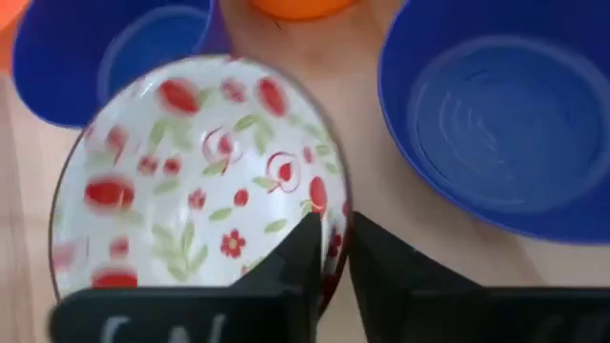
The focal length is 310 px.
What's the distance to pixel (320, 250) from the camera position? 3.4in
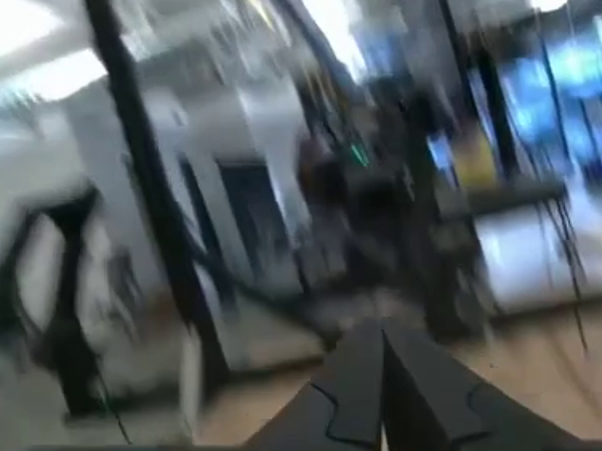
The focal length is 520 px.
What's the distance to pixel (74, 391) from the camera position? 33.1in
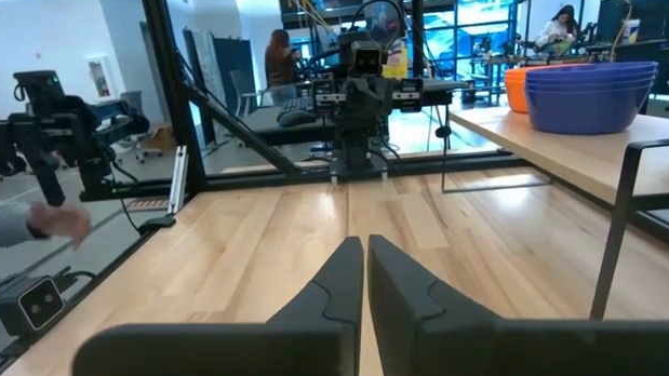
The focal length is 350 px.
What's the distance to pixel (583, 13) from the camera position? 158.2in
